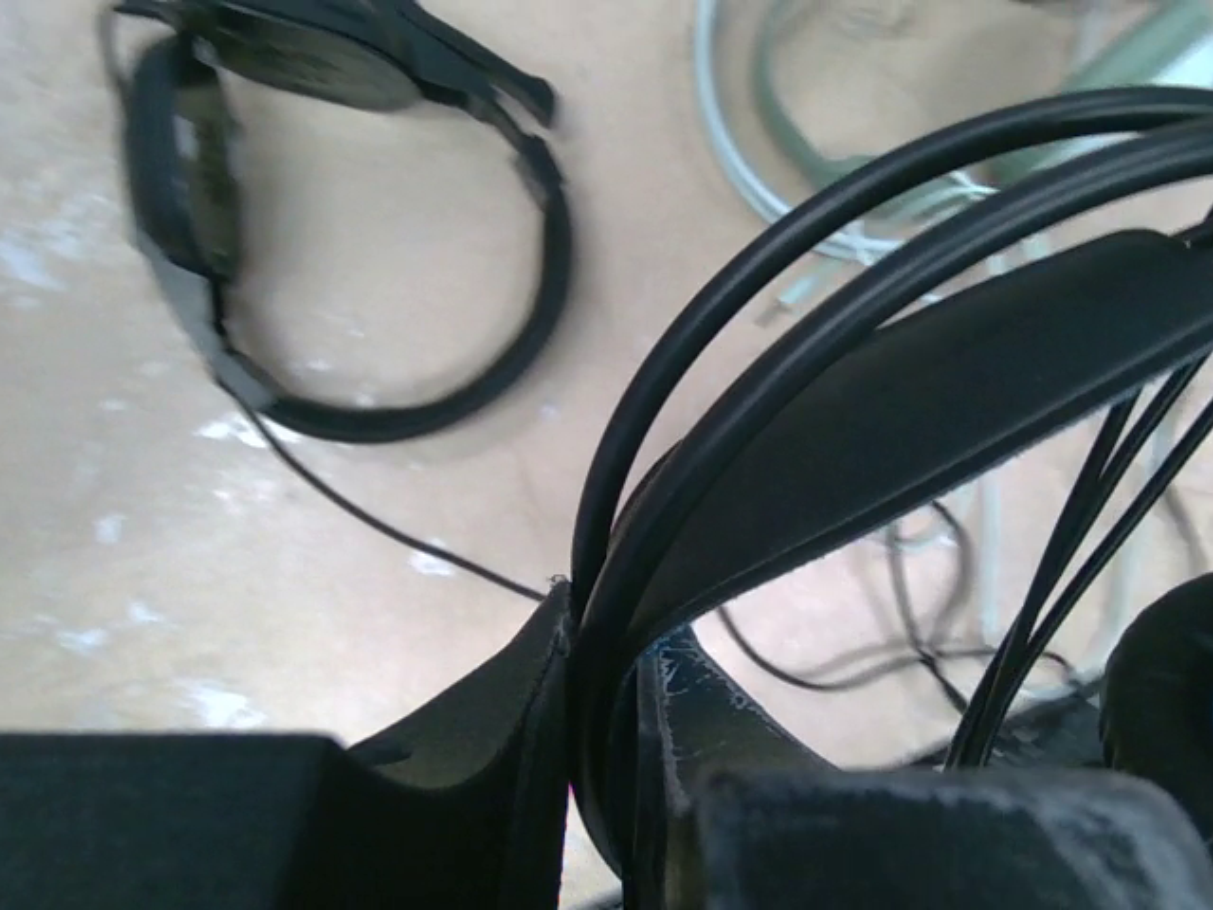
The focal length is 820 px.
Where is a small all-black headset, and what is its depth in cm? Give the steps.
Location: (364, 55)
Edges: (135, 221), (569, 221)
Size in pixels = 569 - 135 = 434 px
Physical size: about 16.1 cm
Depth = focal length * physical size / size in pixels = 820 * 16.1 / 434 = 30.4 cm
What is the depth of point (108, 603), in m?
0.343
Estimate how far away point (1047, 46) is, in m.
0.422
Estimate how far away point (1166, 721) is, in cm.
19.3
